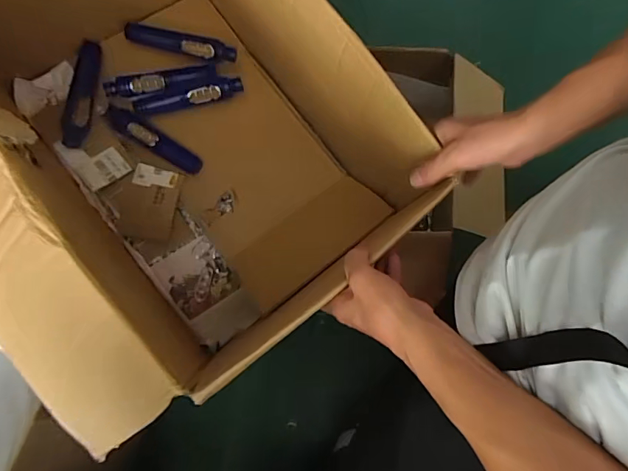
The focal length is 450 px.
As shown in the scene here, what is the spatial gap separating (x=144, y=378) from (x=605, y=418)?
37.8cm

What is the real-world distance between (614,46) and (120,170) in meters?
0.684

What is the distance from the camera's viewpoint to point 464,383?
1.154 ft

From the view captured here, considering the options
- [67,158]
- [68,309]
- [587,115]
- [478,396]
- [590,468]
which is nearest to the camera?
[590,468]

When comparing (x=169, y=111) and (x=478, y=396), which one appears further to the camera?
(x=169, y=111)

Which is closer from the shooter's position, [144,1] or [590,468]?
[590,468]

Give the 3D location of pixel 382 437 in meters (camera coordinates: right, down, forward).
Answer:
(0.124, 0.359, 0.798)

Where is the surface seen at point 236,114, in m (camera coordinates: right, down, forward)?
(-0.126, -0.204, 0.768)

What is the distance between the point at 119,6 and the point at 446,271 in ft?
2.359

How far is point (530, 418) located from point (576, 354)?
7.3 cm

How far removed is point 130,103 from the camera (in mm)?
759

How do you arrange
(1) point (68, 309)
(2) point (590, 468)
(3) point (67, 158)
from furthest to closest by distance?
(3) point (67, 158) → (1) point (68, 309) → (2) point (590, 468)

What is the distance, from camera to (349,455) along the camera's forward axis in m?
0.776

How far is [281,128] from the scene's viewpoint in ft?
2.540

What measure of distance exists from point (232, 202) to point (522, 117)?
48.0cm

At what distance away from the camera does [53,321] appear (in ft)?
1.538

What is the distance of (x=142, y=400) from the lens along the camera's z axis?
439 millimetres

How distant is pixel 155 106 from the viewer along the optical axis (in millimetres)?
765

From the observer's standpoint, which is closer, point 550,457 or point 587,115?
point 550,457

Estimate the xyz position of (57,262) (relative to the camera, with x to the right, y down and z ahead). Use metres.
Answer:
(-0.231, 0.024, 0.438)

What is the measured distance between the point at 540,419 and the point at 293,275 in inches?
18.44

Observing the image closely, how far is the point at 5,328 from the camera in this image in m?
0.506

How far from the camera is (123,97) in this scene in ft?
2.486
